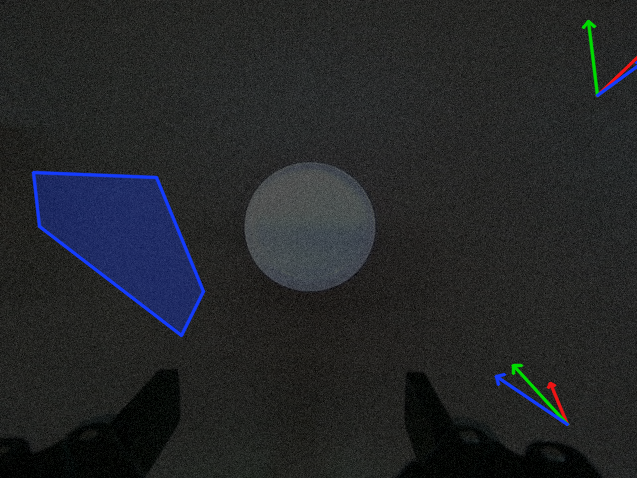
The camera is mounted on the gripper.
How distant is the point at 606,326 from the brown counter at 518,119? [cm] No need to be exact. ~36 centimeters
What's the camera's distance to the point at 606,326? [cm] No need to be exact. Around 60 centimeters.
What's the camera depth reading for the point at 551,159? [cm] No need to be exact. Depth: 56 centimeters.
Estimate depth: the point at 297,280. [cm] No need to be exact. I'd estimate 57 centimeters.
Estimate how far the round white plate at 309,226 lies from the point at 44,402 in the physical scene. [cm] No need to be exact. Just about 50 centimeters.
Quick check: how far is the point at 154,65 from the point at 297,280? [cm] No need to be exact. Somewhere around 35 centimeters.
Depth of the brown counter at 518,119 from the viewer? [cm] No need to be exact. I'd say 55 centimeters.
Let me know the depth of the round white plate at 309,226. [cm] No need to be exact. I'd estimate 56 centimeters.
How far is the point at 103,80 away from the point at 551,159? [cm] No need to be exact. approx 64 centimeters
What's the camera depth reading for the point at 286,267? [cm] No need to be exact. Roughly 57 centimeters from the viewpoint.
